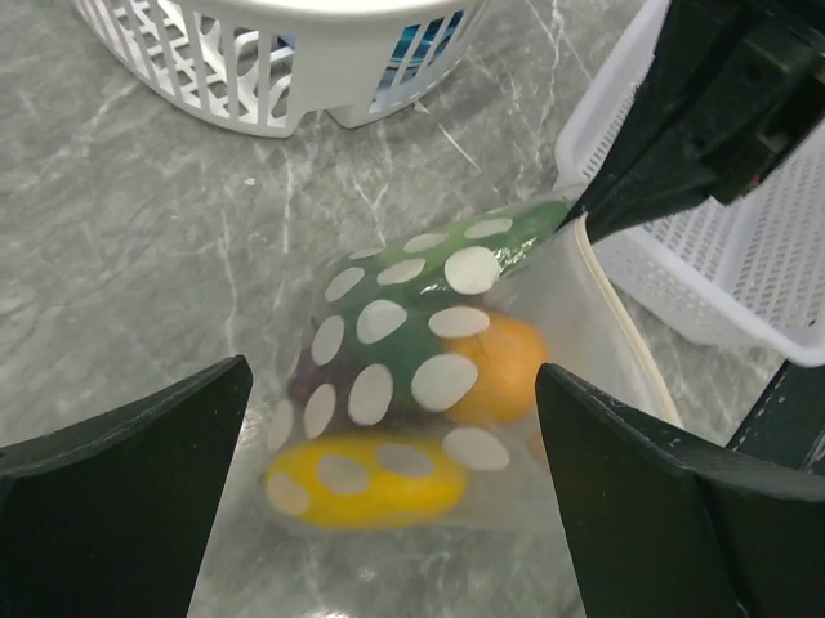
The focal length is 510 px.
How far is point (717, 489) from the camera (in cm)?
6.3
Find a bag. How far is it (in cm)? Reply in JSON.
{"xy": [405, 421], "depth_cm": 25.3}
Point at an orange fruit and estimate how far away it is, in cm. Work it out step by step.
Position in the image: (508, 353)
Edge pixels: (495, 313), (499, 422)
Size in pixels = sqrt((499 - 495)^2 + (422 - 313)^2) = 109 px
Actual size ≈ 5.3 cm
Depth = focal length * actual size / size in pixels = 510 * 5.3 / 109 = 24.8 cm
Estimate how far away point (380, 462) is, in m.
0.260
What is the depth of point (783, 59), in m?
0.168
